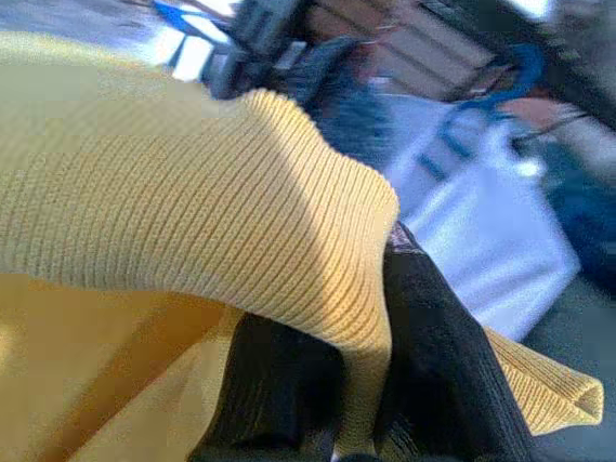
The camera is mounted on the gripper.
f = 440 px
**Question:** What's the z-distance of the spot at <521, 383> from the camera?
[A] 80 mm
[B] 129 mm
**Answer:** A

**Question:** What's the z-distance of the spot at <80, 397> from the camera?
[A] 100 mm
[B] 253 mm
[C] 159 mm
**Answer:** A

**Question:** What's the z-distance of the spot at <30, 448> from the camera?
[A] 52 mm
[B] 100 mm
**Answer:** B

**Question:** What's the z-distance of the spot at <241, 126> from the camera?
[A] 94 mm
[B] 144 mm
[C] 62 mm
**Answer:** C

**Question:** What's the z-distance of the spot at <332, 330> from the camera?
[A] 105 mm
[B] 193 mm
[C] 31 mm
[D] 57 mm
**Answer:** D

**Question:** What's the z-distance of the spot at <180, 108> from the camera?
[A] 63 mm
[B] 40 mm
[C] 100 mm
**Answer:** A

